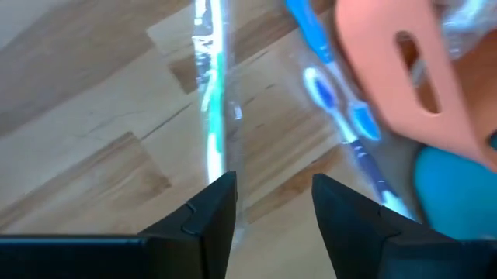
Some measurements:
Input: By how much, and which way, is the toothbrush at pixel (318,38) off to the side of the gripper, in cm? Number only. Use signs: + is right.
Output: 3.6
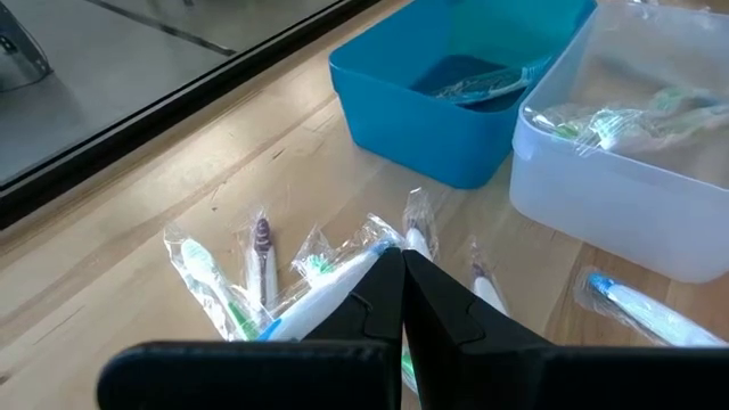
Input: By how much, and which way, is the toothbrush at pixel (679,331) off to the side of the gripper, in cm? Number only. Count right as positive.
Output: 13.3
